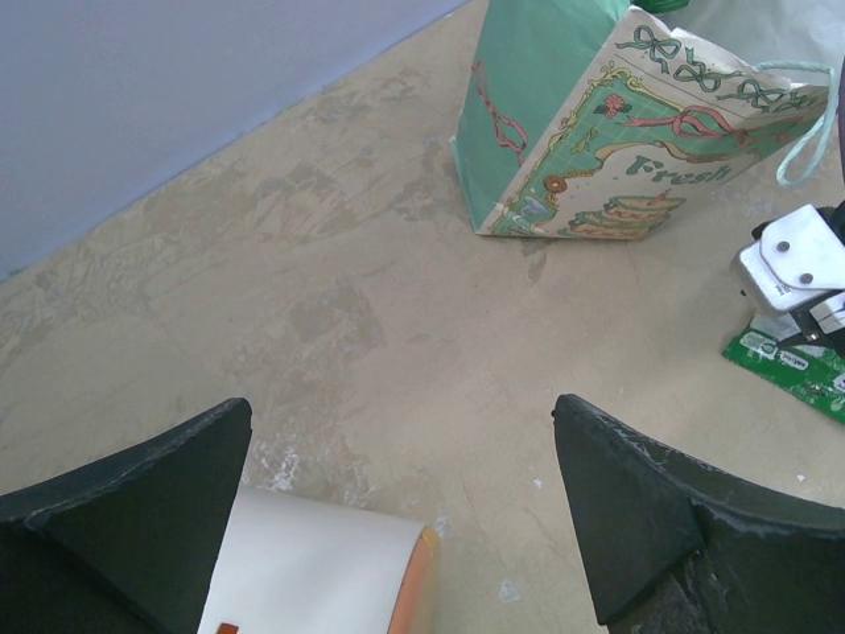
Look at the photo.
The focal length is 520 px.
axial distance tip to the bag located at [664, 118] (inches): 8.8
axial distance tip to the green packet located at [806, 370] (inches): 6.9
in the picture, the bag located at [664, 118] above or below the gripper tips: above
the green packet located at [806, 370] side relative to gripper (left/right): right
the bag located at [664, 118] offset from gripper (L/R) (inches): right by 6.1
